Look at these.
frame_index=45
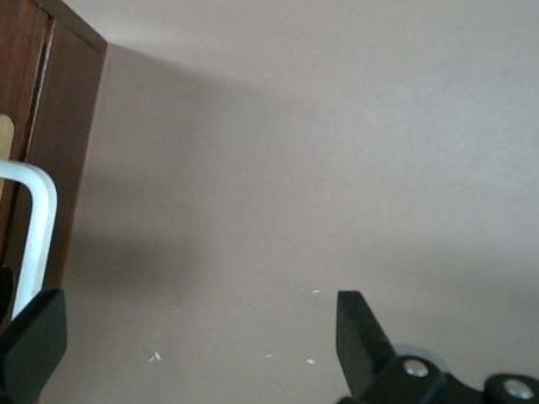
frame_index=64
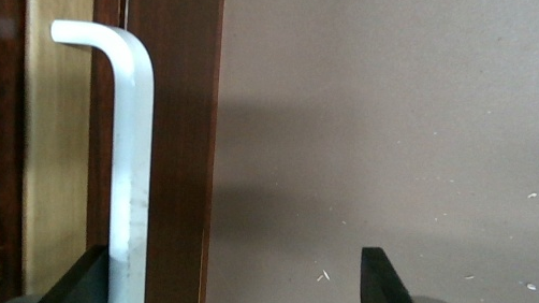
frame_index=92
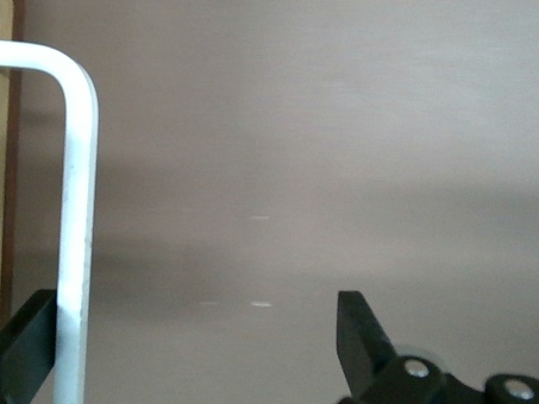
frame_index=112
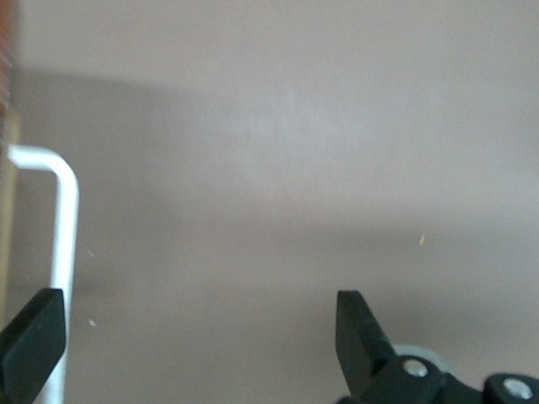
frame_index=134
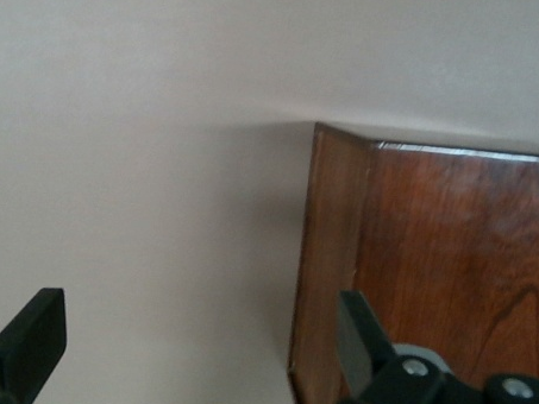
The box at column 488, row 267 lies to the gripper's right.
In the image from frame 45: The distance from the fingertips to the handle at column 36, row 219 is 3.7 in.
